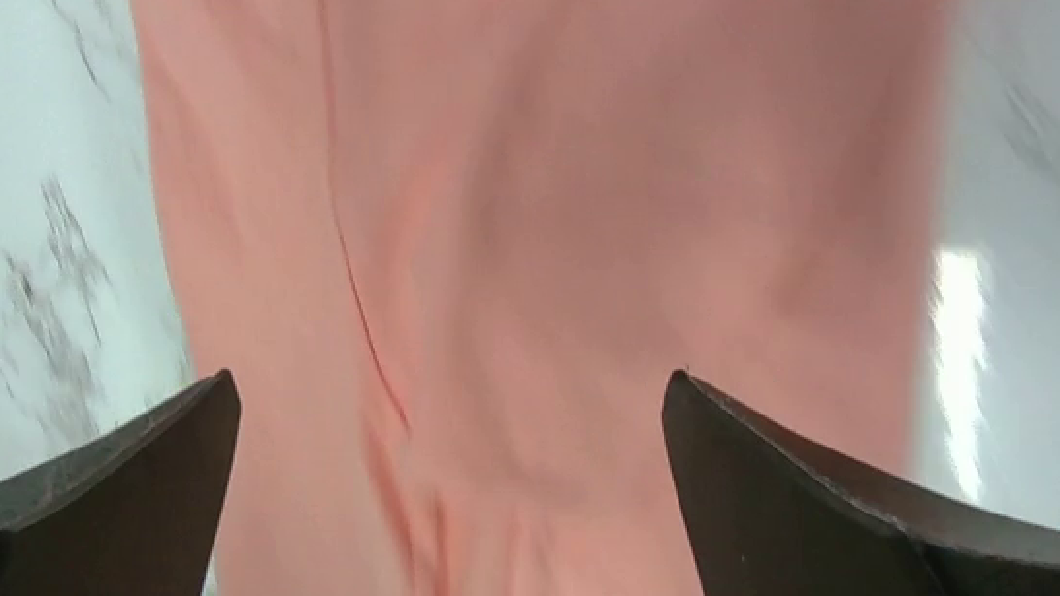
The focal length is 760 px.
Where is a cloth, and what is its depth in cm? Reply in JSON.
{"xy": [536, 119], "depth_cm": 20.3}
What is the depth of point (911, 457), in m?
0.18
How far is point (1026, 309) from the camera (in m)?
0.17
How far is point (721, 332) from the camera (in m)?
0.20
